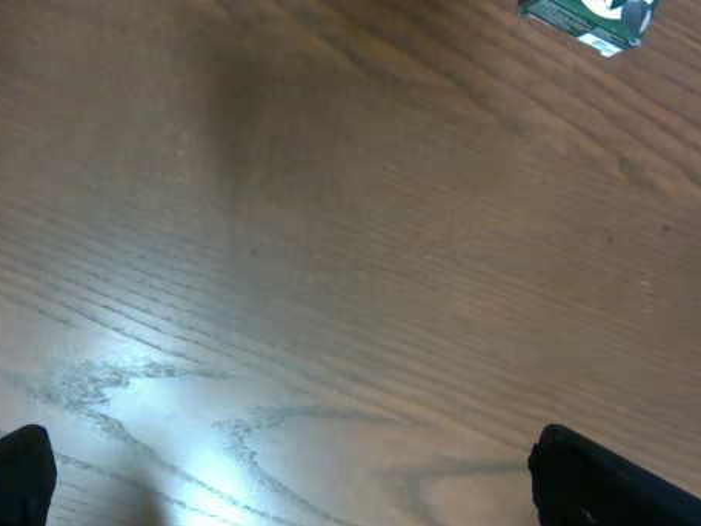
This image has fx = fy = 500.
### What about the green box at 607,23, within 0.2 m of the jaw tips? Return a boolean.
false

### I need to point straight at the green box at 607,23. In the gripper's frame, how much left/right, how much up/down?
right by 0.167 m / up by 0.078 m

